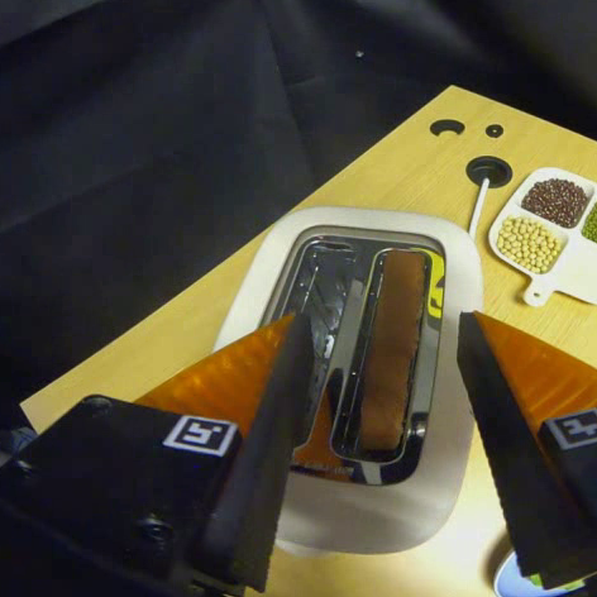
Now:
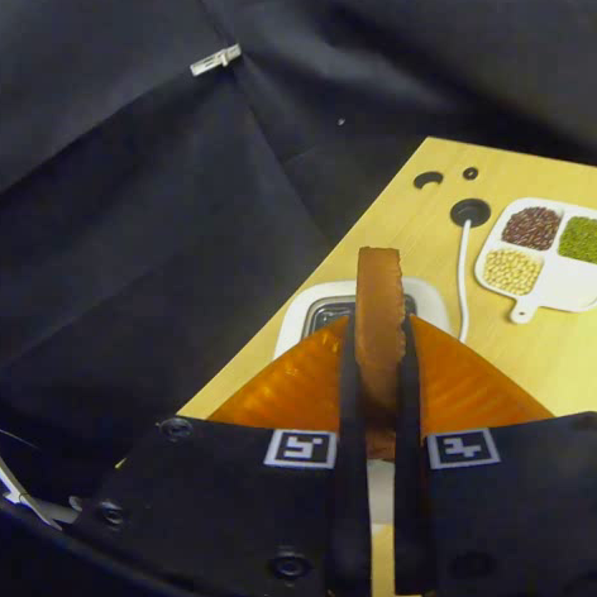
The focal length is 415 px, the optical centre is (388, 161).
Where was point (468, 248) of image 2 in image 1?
[484, 209]
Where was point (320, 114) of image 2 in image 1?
[340, 44]
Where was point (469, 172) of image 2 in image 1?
[493, 129]
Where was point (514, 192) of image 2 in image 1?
[540, 160]
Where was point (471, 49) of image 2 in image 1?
[528, 0]
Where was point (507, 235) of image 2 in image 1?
[529, 204]
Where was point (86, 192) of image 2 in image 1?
[67, 81]
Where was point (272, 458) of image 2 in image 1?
on the gripper
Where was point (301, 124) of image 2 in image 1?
[317, 51]
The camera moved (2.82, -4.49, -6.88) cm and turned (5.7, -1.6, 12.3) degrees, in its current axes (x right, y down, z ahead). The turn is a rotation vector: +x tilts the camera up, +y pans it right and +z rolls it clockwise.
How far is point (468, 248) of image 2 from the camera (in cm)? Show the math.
Match in image 1: (484, 209)
Lens distortion: too large to triangulate
Estimated depth ≈ 50.3 cm
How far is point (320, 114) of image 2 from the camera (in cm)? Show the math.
Match in image 1: (340, 44)
Lens distortion: too large to triangulate
Estimated depth ≈ 84.9 cm
